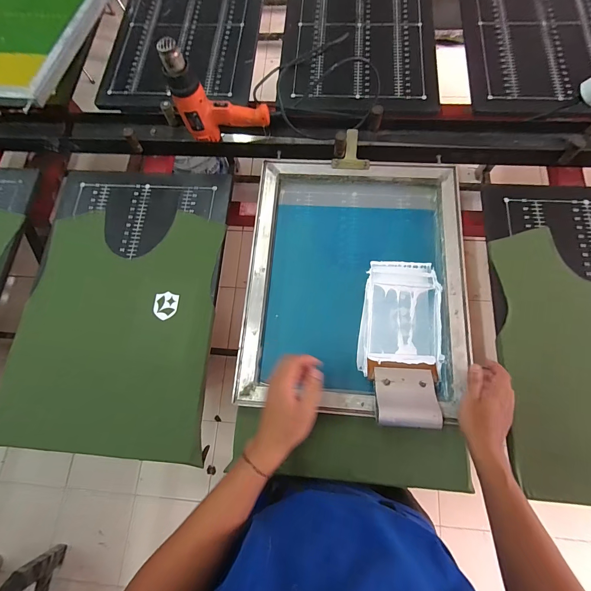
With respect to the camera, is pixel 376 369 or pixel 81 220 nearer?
pixel 376 369

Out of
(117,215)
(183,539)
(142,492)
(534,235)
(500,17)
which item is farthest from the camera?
(142,492)

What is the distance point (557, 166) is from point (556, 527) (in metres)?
1.458

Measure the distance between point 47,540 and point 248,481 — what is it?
1.682 metres

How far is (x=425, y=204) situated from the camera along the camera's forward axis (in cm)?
68.8

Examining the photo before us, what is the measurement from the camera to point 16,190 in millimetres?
775

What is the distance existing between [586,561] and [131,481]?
1.899m

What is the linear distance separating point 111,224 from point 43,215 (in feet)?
1.255

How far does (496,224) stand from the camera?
0.670m

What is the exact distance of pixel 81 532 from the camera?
1.420 m

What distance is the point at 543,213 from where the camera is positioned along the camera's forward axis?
0.674 meters

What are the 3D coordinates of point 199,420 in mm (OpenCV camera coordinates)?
(-177, 231, 588)

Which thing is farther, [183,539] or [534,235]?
[534,235]

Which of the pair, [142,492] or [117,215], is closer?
[117,215]

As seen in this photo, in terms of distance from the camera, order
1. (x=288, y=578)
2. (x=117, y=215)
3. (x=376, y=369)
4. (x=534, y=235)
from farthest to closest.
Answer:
1. (x=117, y=215)
2. (x=534, y=235)
3. (x=376, y=369)
4. (x=288, y=578)

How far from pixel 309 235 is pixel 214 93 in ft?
1.570

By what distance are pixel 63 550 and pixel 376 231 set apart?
1824mm

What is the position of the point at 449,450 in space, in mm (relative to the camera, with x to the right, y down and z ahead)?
(266, 267, 551)

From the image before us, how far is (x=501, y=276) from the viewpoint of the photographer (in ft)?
2.098

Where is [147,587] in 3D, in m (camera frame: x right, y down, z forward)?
(-0.156, 0.307, 0.338)

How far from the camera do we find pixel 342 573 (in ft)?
1.009

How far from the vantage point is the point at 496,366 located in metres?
0.524

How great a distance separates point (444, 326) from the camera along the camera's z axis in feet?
2.000
